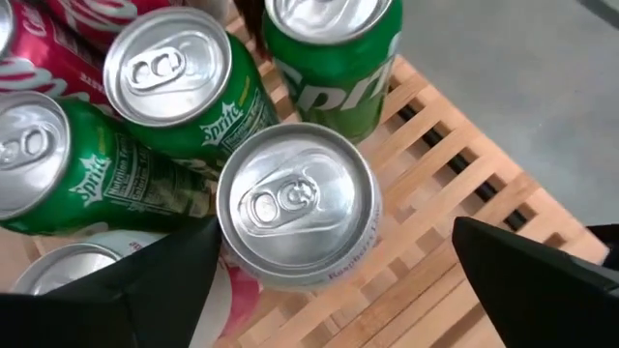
Is the green can located at [332, 39] positioned less than 100 millimeters from the arm's fingertips?
yes
Tell me whether the red cola can located at [50, 67] is above or below the gripper axis in the wrist view, and how far. Use mm. A rough figure will do.
up by 51 millimeters
How far should you strafe to line up with the red cola can located at [50, 67]? Use mm. A rough figure will do.
left by 143 millimeters
Along the gripper's forward direction, how far do the fingertips have left to the red cola can located at [50, 67]? Use mm. A rough figure will do.
about 67 millimeters
